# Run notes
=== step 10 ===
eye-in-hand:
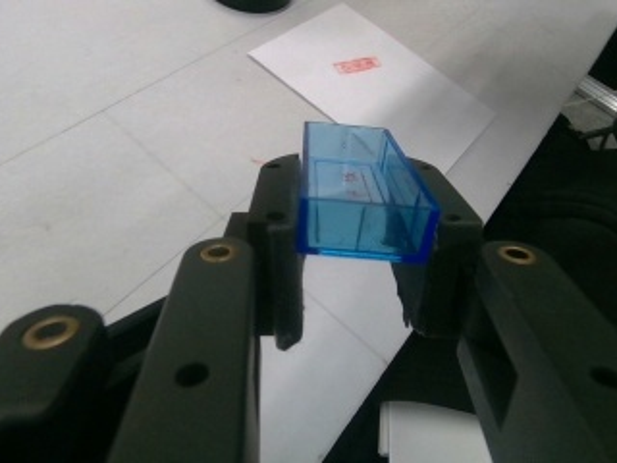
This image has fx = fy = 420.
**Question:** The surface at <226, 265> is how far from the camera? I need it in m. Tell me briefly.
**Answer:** It's roughly 0.08 metres from the lens.

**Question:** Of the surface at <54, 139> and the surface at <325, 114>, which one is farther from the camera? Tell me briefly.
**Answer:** I think the surface at <325, 114>.

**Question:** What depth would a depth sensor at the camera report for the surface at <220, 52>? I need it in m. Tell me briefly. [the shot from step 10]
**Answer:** Roughly 0.27 metres from the viewpoint.

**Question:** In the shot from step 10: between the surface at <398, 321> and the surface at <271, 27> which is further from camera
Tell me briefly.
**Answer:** Probably the surface at <271, 27>.

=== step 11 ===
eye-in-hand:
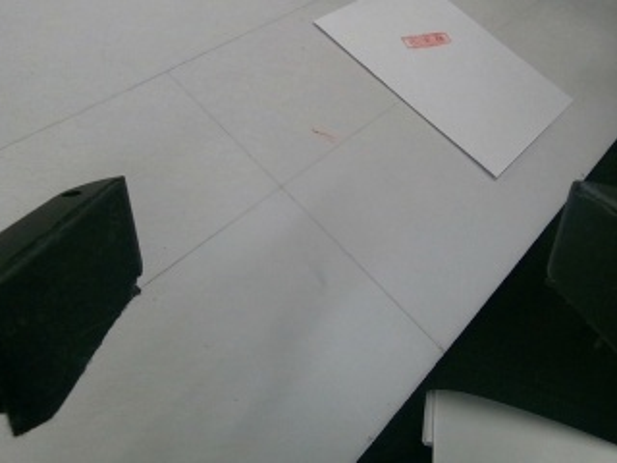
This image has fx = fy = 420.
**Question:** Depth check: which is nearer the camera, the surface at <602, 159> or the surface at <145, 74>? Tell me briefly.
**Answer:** The nearer one is the surface at <145, 74>.

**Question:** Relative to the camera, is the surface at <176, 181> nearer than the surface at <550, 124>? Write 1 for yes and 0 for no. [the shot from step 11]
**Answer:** 1

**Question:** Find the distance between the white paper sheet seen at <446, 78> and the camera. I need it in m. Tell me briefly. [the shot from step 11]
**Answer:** 0.26 metres or so.

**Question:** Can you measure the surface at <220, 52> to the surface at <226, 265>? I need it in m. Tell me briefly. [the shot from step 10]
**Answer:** Best guess: 0.23 metres.

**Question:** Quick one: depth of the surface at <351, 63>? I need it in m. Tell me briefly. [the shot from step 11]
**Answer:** 0.25 metres or so.

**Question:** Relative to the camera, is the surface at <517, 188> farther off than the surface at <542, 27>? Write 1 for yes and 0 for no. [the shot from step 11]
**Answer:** 0

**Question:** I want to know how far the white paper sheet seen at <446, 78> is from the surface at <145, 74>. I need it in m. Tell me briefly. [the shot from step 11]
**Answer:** I'd say 0.18 metres.

